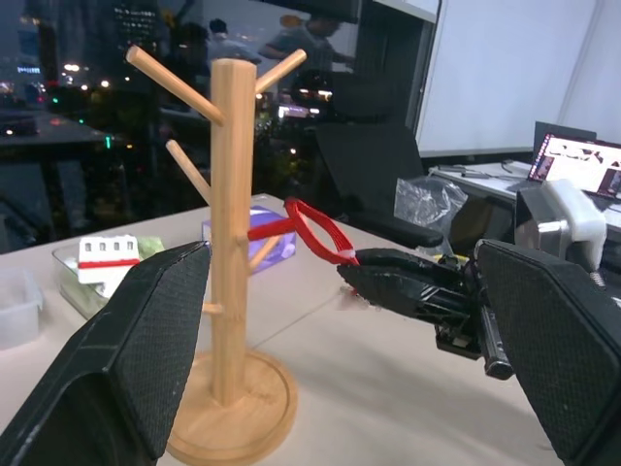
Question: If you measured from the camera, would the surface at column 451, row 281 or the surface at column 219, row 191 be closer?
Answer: The closer one is the surface at column 451, row 281.

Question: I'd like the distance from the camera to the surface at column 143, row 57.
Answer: Close to 7.7 inches.

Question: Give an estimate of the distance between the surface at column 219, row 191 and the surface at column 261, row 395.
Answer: Around 7.7 inches, point to point.

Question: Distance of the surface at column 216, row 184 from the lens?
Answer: 10.5 inches.

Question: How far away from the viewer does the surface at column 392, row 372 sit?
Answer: The depth is 16.0 inches.

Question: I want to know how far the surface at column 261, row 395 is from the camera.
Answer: Its depth is about 13.6 inches.

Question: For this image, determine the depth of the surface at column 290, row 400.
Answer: The depth is 13.6 inches.

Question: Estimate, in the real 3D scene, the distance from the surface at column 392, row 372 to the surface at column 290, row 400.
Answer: It's about 4.8 inches.

